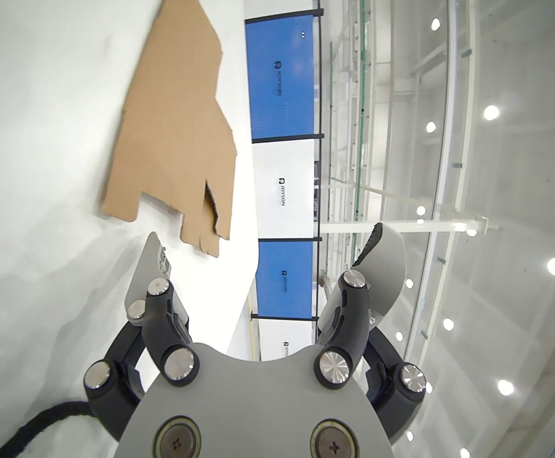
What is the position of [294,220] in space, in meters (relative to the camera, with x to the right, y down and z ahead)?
(0.414, -0.024, 3.148)

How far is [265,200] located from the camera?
10.318ft

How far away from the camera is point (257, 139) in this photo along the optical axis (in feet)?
9.70

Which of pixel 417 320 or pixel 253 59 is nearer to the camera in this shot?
pixel 253 59

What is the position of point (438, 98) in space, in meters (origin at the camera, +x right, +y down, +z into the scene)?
(2.833, -2.037, 3.137)

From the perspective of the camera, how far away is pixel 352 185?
430.5cm

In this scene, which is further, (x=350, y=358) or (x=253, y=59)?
(x=253, y=59)

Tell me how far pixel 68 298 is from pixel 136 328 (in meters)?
0.04

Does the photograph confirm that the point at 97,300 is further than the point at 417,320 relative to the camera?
No

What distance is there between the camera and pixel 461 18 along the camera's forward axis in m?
2.55

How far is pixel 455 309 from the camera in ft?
10.36

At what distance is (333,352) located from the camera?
6.1cm

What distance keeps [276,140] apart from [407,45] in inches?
126.34

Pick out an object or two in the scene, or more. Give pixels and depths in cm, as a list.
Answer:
- worktop [43, 131]: 7.8 cm

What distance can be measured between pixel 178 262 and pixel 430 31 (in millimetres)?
5208

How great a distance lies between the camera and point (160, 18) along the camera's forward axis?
15.0 centimetres

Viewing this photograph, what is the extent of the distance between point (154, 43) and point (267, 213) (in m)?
3.04

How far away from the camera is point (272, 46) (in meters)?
2.57
